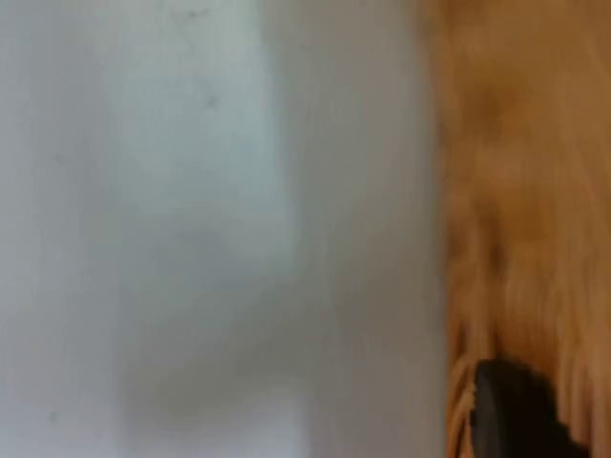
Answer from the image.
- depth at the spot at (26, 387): 11 cm
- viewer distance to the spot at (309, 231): 13 cm
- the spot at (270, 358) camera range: 13 cm
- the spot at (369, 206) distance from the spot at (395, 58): 3 cm
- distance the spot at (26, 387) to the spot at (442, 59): 11 cm
